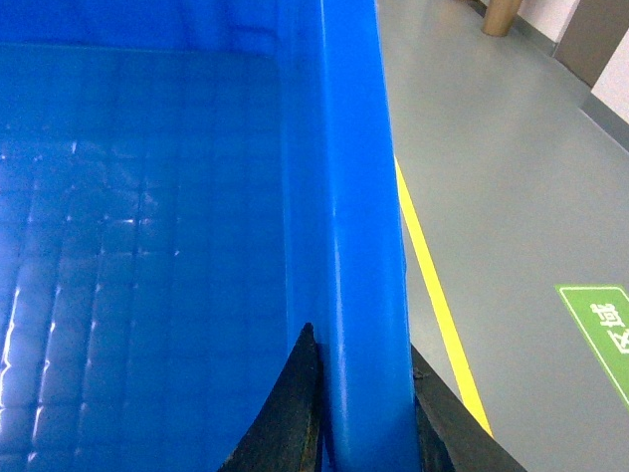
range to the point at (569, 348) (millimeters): 1232
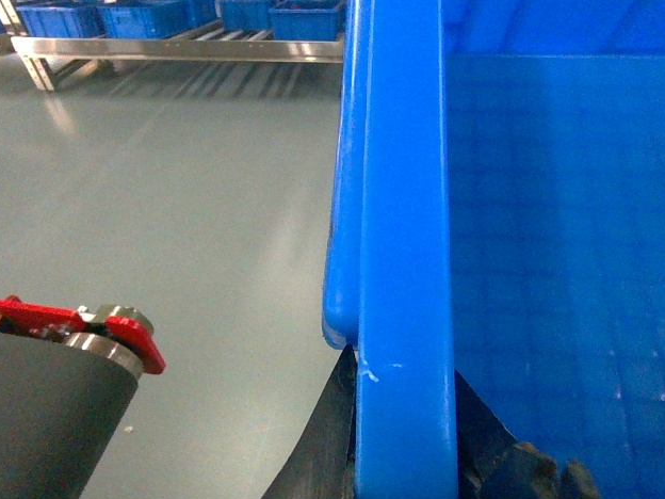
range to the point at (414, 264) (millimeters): 69
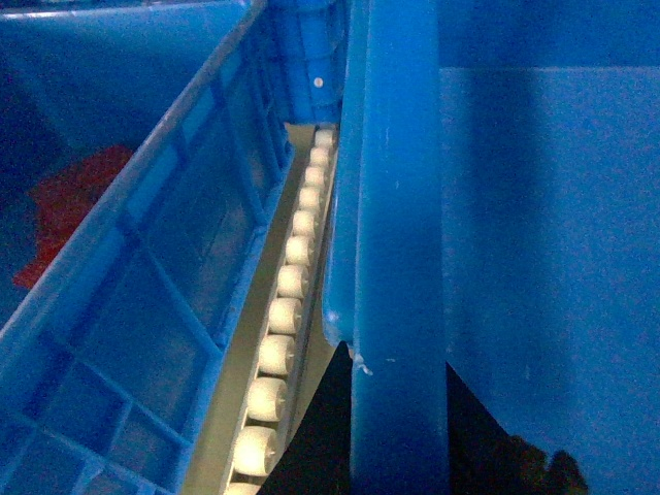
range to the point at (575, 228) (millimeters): 242
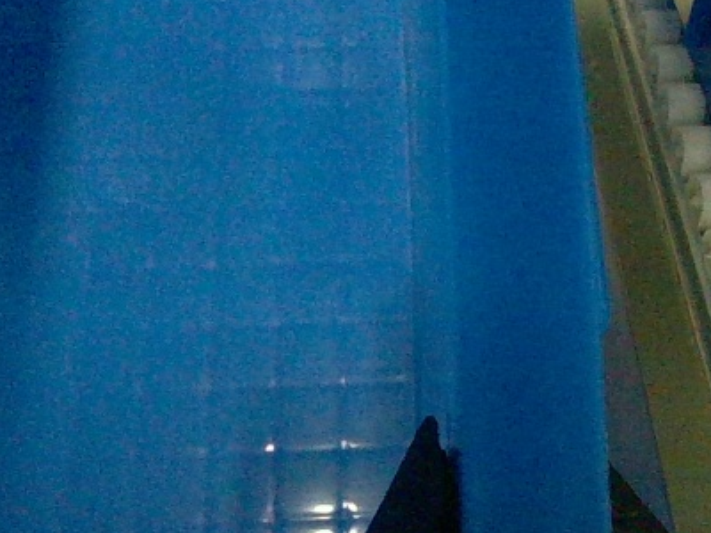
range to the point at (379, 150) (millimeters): 256
